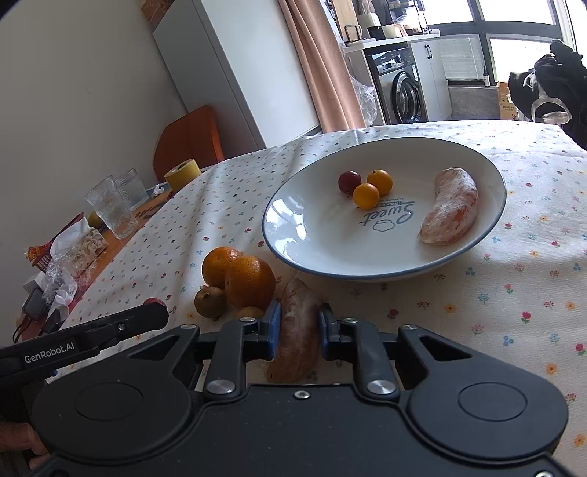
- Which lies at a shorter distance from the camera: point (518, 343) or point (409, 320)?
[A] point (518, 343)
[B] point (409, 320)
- [A] point (518, 343)
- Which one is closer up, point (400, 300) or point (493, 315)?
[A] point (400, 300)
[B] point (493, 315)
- [B] point (493, 315)
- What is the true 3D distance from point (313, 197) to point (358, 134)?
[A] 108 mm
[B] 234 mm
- [B] 234 mm
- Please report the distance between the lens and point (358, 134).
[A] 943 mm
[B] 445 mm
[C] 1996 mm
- [B] 445 mm
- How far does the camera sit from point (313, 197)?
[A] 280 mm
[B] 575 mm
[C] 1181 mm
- [A] 280 mm
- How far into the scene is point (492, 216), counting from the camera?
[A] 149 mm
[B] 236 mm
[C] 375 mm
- [A] 149 mm
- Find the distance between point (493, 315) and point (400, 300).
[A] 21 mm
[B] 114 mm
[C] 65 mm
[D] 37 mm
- [C] 65 mm
